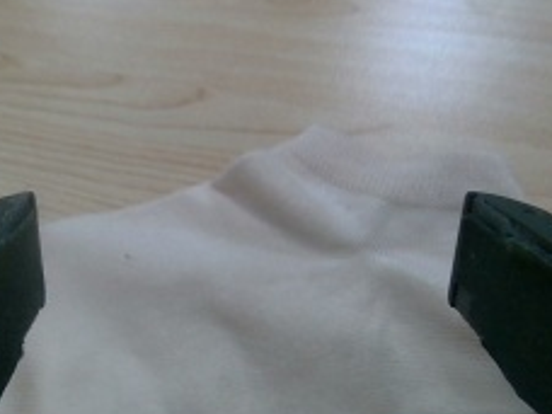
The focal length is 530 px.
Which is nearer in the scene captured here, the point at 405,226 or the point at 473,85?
the point at 405,226

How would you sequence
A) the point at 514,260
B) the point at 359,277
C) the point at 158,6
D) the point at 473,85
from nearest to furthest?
the point at 514,260 < the point at 359,277 < the point at 473,85 < the point at 158,6

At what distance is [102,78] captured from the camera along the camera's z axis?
0.663 feet

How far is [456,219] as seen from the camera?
0.17 m

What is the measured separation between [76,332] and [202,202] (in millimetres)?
56

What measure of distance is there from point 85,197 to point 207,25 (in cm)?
9.8

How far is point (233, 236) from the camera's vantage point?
0.535ft

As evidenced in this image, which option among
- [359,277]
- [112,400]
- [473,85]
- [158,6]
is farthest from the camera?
[158,6]

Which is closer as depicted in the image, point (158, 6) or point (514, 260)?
point (514, 260)

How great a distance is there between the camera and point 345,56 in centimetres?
21.2

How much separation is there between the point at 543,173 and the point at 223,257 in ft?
0.35

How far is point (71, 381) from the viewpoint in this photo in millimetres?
136

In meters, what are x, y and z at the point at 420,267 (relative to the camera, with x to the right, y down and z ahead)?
(0.041, 0.017, 0.160)

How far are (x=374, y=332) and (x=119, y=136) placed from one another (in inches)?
4.26

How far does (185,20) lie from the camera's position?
0.22 meters

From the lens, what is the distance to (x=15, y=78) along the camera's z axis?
20.1 cm

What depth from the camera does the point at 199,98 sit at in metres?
0.20

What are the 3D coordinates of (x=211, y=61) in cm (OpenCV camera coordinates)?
(-2.6, -5.9, 20.9)

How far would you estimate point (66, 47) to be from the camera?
21.3 centimetres

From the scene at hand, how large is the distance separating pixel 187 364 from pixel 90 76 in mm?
124

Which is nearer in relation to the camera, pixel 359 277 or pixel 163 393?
pixel 163 393

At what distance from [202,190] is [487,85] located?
0.372 feet

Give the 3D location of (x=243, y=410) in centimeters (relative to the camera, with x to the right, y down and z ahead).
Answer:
(-0.9, 5.1, 13.4)
